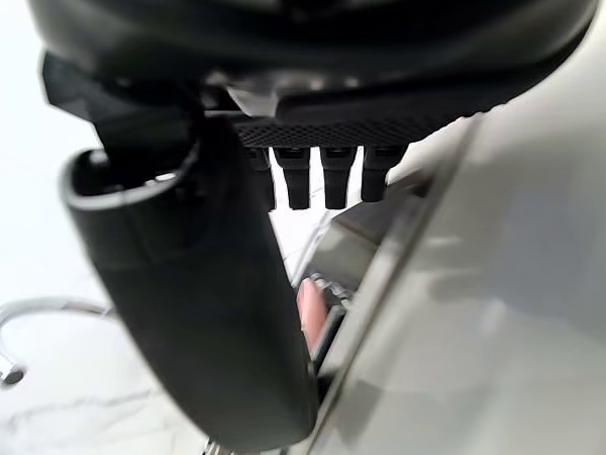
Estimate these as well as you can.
**Question:** What's the range from the camera to the point at 575,219? Answer in a sentence.
**Answer:** The distance between the camera and the point at 575,219 comes out to 7.3 centimetres.

**Question:** Depth to the point at 334,142, please. Answer in a sentence.
**Answer:** The picture puts the point at 334,142 at a depth of 8.5 centimetres.

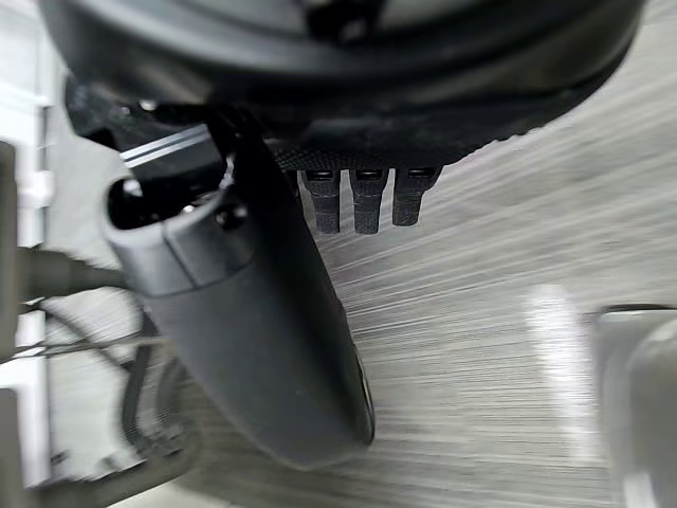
**Question:** What's the range from the camera to the point at 364,40? Answer in a sentence.
**Answer:** The distance between the camera and the point at 364,40 comes out to 4.0 centimetres.

**Question:** Depth to the point at 571,253, please. Answer in a sentence.
**Answer:** The picture puts the point at 571,253 at a depth of 50.1 centimetres.

